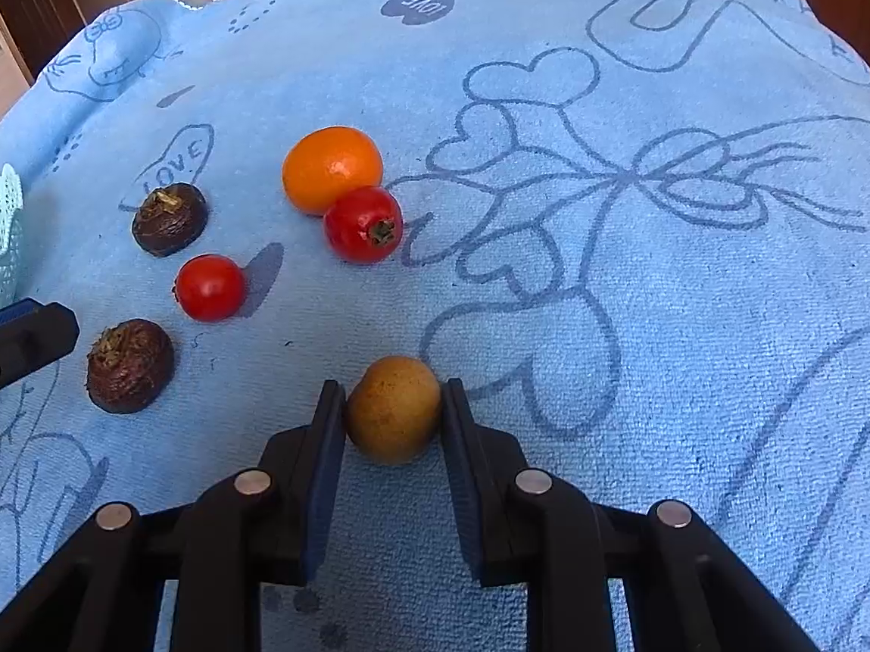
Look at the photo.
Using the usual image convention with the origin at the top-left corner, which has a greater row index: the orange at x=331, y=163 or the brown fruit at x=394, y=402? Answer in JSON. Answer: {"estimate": "the brown fruit"}
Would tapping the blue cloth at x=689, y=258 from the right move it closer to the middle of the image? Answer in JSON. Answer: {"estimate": "yes"}
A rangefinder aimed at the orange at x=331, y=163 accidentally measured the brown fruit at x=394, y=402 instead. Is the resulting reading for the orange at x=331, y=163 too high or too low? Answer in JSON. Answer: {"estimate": "too low"}
